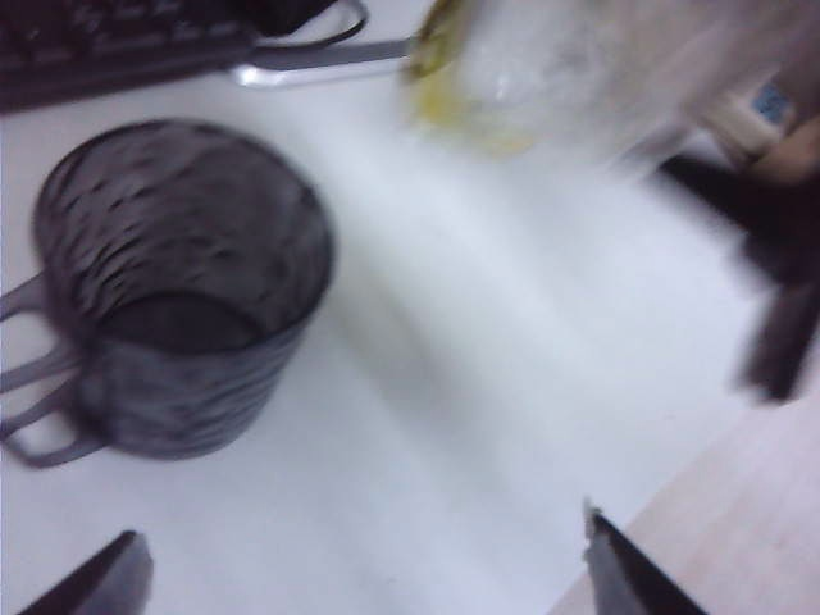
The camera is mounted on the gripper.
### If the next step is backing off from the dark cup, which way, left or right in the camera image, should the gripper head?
Right

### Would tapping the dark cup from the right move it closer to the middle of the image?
No

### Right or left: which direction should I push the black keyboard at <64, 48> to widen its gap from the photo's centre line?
Left

